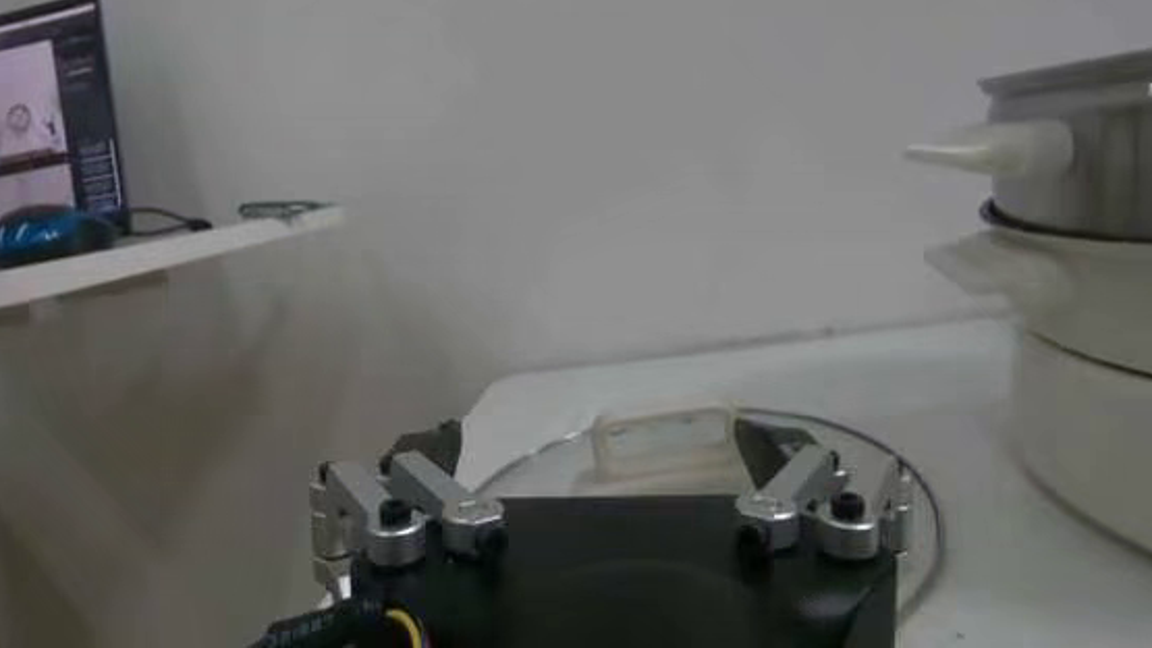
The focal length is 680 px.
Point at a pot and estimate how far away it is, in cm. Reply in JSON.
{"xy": [1094, 144], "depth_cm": 27.6}
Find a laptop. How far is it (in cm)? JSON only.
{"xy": [3, 77], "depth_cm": 71.0}
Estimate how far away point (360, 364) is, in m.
0.79
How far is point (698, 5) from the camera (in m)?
0.64
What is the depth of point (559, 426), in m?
0.57
